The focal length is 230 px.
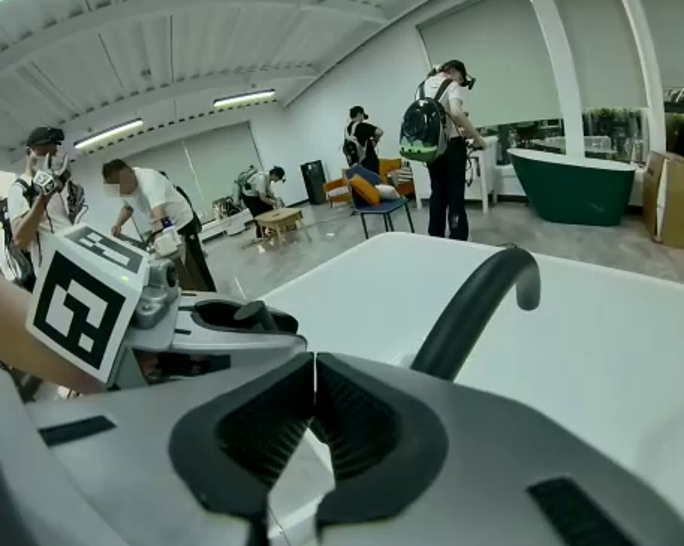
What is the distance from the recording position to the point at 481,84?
6.599ft

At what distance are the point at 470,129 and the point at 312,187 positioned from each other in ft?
12.357

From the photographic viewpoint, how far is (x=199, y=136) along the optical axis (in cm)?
344.8

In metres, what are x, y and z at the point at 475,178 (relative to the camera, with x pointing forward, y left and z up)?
(2.208, -1.496, 0.995)

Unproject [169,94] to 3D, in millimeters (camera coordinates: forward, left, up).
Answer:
(2090, 2443, 2503)

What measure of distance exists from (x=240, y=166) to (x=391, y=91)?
10.419ft

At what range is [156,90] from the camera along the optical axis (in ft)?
6.418

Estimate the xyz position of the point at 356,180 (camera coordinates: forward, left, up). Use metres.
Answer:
(1.970, -0.149, 0.847)

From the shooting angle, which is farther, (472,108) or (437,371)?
(472,108)

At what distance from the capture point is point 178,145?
3303 millimetres

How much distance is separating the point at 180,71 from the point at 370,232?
340.5 cm

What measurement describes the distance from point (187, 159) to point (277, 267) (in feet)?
10.692

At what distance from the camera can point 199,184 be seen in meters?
3.707

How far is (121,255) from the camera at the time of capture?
11.6cm

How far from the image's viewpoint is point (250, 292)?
82.40 inches

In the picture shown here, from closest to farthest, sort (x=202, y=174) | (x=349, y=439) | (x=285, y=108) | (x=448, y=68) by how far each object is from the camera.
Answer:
(x=349, y=439)
(x=448, y=68)
(x=202, y=174)
(x=285, y=108)

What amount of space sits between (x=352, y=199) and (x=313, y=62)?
3237mm

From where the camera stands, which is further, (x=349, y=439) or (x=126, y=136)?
(x=126, y=136)

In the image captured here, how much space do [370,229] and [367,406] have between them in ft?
8.943

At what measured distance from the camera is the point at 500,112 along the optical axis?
2.068 metres

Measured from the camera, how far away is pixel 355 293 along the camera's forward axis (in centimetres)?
90.4

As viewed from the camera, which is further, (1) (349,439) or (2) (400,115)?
(2) (400,115)

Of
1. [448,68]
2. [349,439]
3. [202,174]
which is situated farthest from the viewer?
[202,174]
